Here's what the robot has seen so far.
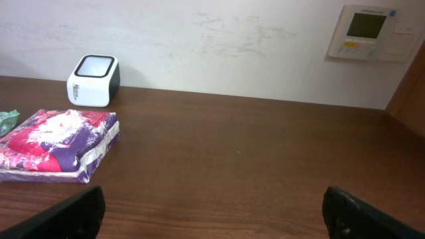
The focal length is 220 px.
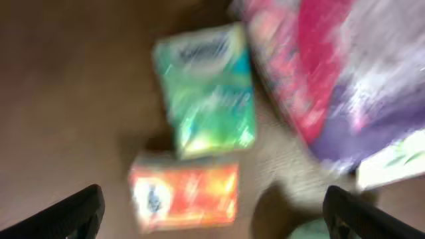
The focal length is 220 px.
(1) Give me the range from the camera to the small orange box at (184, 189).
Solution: About 6.1 inches
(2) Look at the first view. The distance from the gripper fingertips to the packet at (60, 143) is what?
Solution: About 10.9 inches
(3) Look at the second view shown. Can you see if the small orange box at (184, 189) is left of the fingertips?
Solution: Yes
